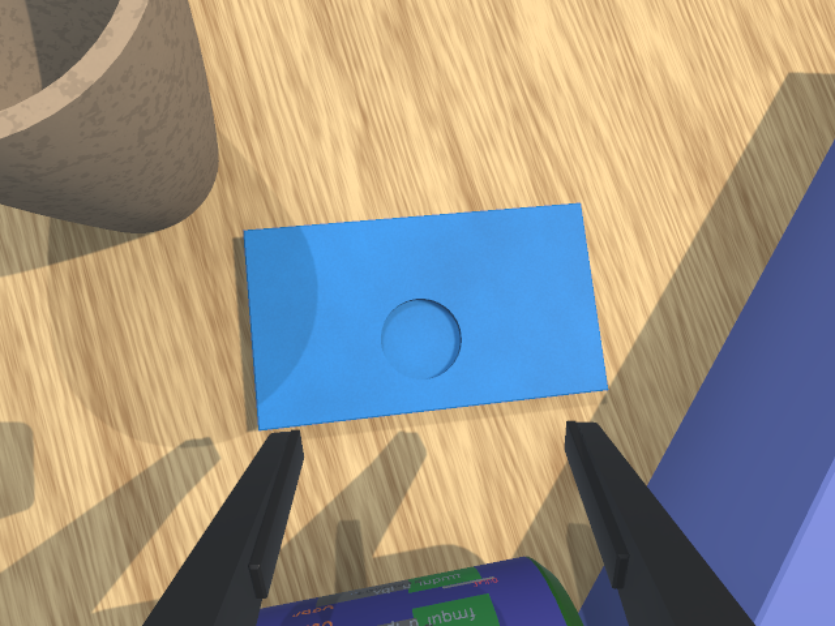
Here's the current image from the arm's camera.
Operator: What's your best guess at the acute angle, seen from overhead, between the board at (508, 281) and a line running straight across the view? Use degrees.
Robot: around 6 deg
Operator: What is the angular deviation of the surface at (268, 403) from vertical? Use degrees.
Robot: around 90 deg
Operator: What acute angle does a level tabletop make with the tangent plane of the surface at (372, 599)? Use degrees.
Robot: around 86 deg
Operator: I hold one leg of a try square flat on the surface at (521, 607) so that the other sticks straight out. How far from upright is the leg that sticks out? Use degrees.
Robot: around 64 deg
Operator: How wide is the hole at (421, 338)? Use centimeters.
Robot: around 2.6 cm
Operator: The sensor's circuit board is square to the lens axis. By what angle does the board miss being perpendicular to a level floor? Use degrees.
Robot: around 81 deg
